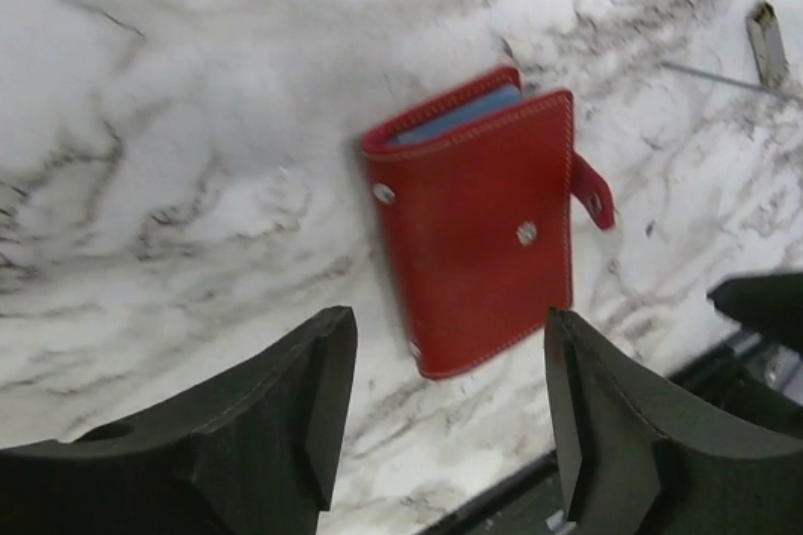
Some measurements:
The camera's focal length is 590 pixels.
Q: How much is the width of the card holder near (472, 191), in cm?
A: Probably around 8.6 centimetres.
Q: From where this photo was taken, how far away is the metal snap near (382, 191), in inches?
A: The depth is 7.4 inches.
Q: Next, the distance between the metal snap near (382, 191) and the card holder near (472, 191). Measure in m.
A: My estimate is 0.032 metres.
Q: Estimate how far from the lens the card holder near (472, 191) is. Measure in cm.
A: Roughly 20.3 centimetres.
